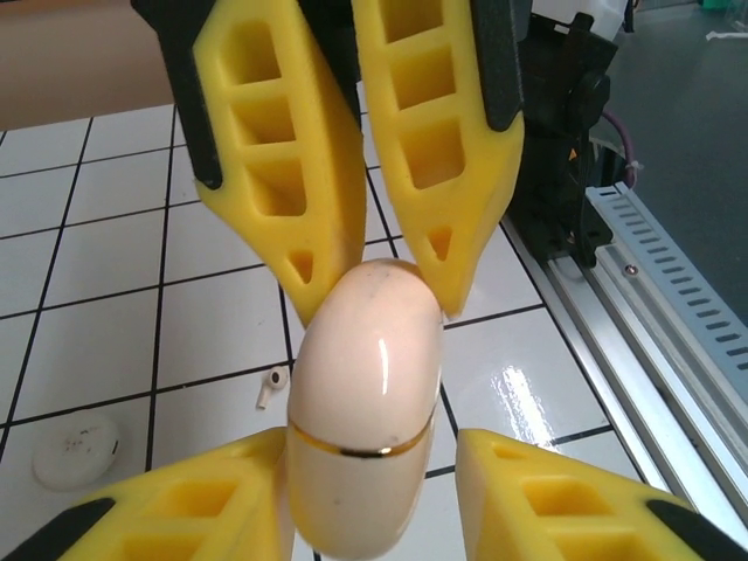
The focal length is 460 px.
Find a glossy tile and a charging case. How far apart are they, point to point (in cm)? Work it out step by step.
Glossy tile: at (526, 392), depth ≈ 31.6 cm
Charging case: at (365, 434), depth ≈ 6.3 cm
Difference in the image plane ≈ 12.0 cm
Depth difference = 31.6 − 6.3 = 25.3 cm
Total distance = √(difference in the image plane² + depth difference²) = √(12.0² + 25.3²) = 28.0 cm
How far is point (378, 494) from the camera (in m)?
0.065
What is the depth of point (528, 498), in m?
0.071
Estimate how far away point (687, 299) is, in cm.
35.4
